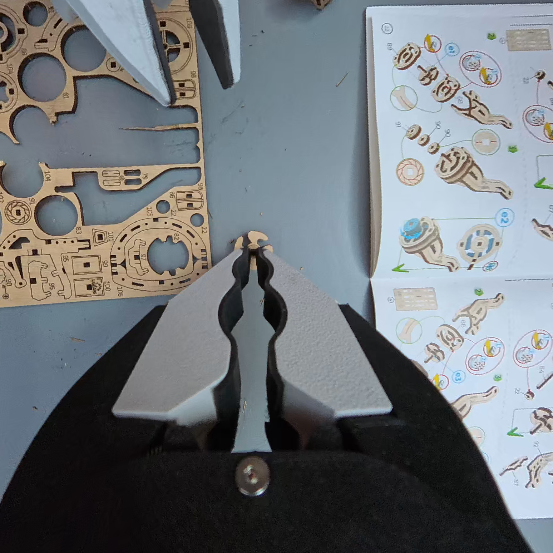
The spot at pixel <474, 381> — depth, in centimetres?
Answer: The depth is 17.8 cm.
what is distance between the grey table at <285, 162> and the cut-out wooden sheet at <70, 162>
Measure in centimetres.
Answer: About 12.3 cm apart.
Can you measure the spot at pixel <460, 464> to the open instruction booklet at <471, 192>, in centimetres?
Answer: My estimate is 14.7 cm.
Can you tell how far the grey table at <285, 162> is from the camera, in centimetres?
Answer: It's about 16.7 cm away.
I need to know: is the open instruction booklet at <471, 192> nearer the camera than the spot at pixel <98, 508> is? Yes or no?
Answer: No
Quick one: depth of the cut-out wooden sheet at <70, 162>, in centimetres?
Answer: Roughly 15.5 cm from the viewpoint.
Work out whether the spot at pixel <460, 464> or the spot at pixel <263, 62> is the more distant one.
Answer: That would be the spot at pixel <263, 62>.
What's the distance from my viewpoint to the spot at pixel <288, 89>, in centimetres?
Answer: It's about 16.4 cm away.
